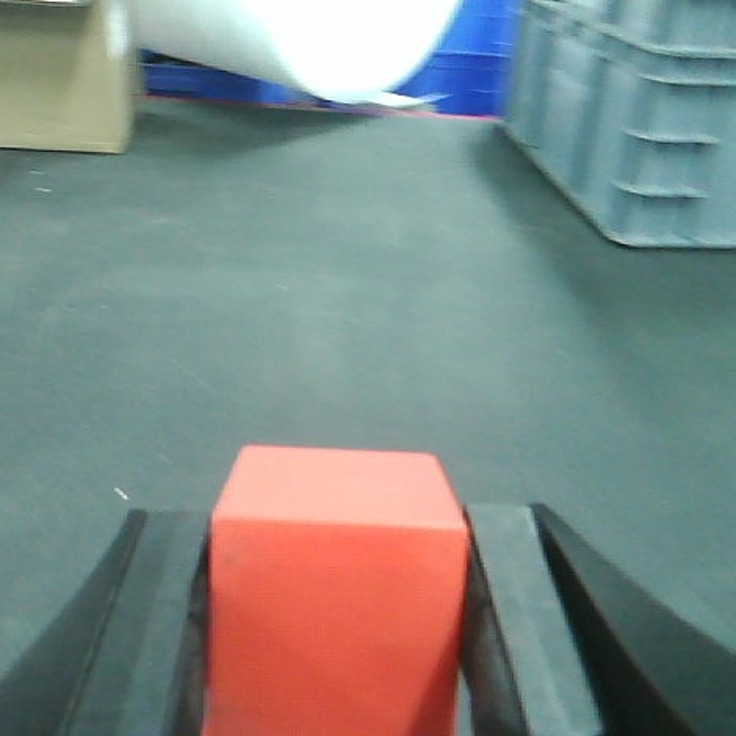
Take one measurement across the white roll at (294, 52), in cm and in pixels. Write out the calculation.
Physical span ≈ 50.2 cm
Edges: (155, 52), (432, 52)
Span in pixels = 432 − 155 = 277 px
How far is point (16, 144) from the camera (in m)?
1.14
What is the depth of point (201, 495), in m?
0.53
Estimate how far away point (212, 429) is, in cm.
59.1
